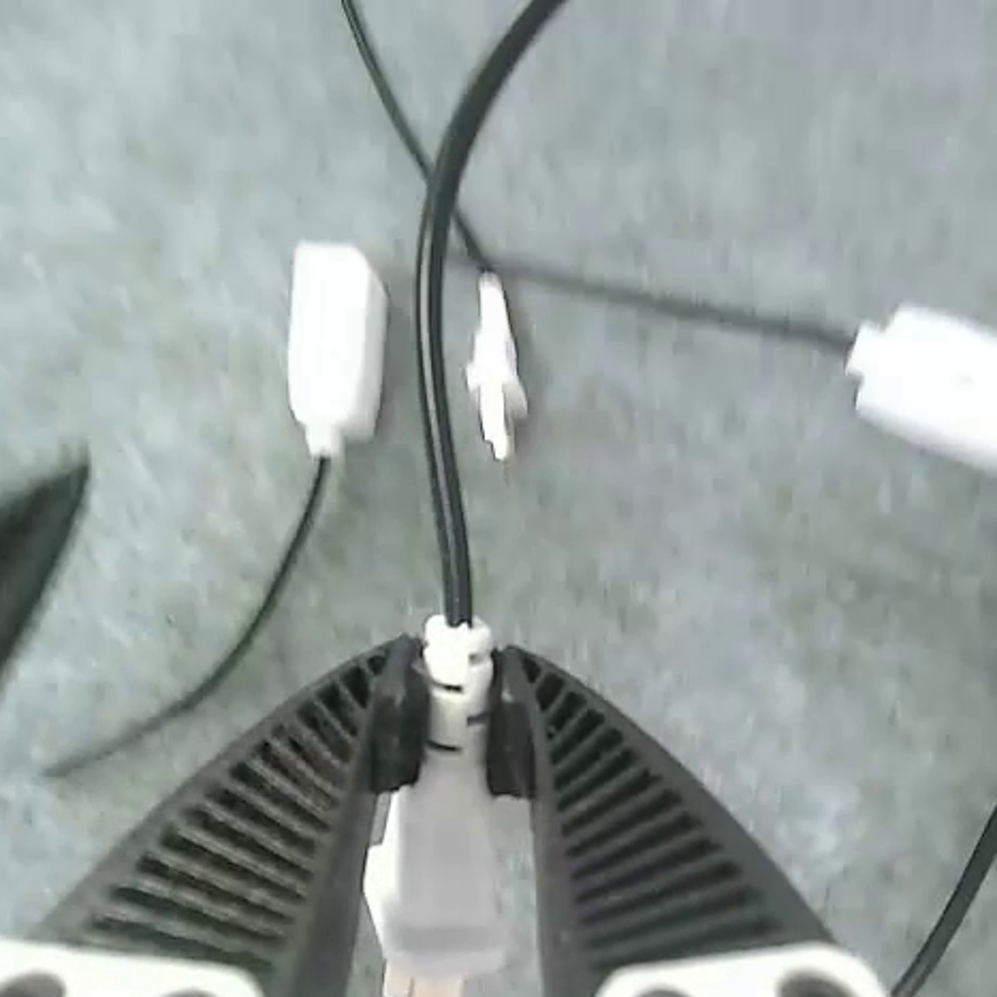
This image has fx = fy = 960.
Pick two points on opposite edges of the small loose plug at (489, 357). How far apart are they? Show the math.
Physical span ≈ 5.1 cm
Endpoints: (478, 301), (509, 456)
Apparent span = sqrt((509 - 478)^2 + (456 - 301)^2) = 158 px
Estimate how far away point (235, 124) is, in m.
0.324
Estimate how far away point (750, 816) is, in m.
0.273
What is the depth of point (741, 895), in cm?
8.5
